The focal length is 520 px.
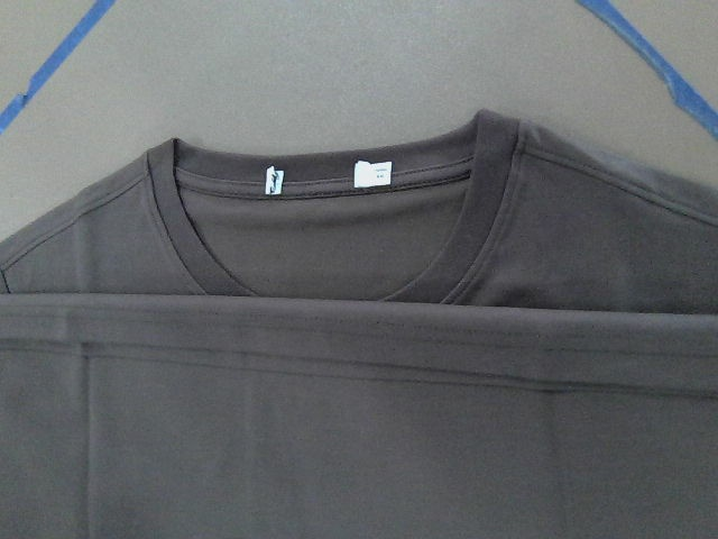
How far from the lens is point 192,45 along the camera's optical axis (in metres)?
0.29

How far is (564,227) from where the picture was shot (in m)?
0.24

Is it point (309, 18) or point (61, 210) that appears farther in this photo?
point (61, 210)

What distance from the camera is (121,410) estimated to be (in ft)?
0.99

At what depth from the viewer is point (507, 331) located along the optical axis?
0.24m

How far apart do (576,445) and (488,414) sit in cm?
4.0

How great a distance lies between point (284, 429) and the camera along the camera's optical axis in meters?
0.28

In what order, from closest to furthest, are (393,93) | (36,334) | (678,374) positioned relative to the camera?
(678,374) → (393,93) → (36,334)

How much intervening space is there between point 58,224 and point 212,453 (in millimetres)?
166

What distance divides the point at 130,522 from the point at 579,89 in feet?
1.10

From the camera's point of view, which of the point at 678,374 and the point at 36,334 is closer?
the point at 678,374

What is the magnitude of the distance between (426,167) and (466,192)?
0.91 inches

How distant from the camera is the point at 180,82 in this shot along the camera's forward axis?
0.959 feet

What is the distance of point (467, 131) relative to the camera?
0.25 m

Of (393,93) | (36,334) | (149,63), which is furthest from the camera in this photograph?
(36,334)

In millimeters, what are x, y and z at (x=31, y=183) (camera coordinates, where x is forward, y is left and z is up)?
(320, 203, 52)

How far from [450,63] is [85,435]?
29.3 cm

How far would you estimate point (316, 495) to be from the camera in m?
0.27

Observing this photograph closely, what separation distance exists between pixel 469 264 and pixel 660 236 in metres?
0.08

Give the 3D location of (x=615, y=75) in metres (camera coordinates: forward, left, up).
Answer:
(0.233, -0.115, 0.086)

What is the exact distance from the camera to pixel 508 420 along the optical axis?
0.797 feet

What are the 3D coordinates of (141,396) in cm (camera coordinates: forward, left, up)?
(30.0, 12.6, -7.5)
